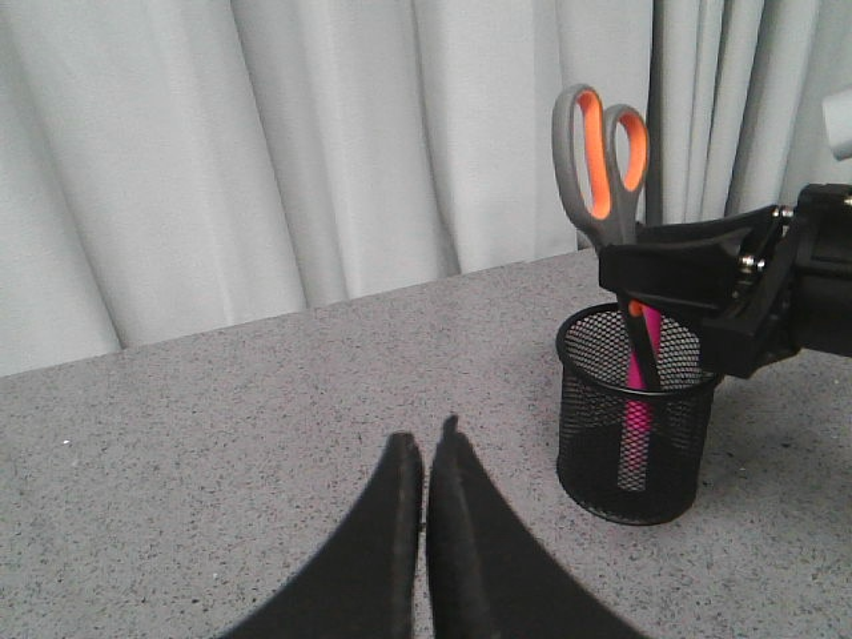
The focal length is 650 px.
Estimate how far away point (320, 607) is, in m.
0.06
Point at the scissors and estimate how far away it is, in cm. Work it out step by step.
Location: (607, 220)
Edge pixels: (600, 97), (600, 248)
Apparent span = 248 - 97 = 151 px
True span ≈ 7.4 cm
Depth = focal length * true span / apparent span = 650 * 7.4 / 151 = 31.9 cm
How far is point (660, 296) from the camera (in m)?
0.31
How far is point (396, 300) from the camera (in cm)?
60.4
